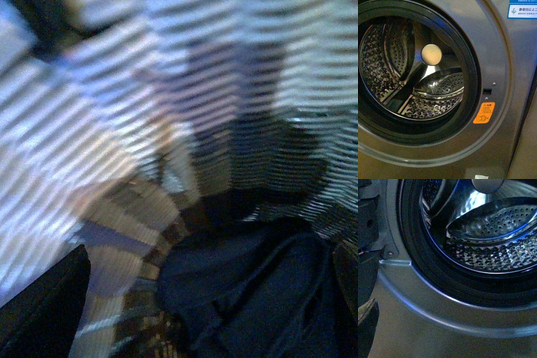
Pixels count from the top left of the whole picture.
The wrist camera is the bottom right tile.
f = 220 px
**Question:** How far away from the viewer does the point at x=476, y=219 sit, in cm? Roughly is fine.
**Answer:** It's 79 centimeters away.

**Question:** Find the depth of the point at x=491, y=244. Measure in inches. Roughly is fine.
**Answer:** Roughly 30 inches.

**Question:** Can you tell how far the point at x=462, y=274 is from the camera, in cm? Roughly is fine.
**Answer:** The depth is 47 centimeters.

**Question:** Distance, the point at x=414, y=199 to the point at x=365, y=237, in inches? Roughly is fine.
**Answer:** About 4 inches apart.

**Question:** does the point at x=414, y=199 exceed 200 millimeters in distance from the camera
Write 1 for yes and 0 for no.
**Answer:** 1

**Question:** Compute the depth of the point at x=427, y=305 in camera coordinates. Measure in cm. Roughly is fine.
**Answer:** Roughly 44 centimeters from the viewpoint.

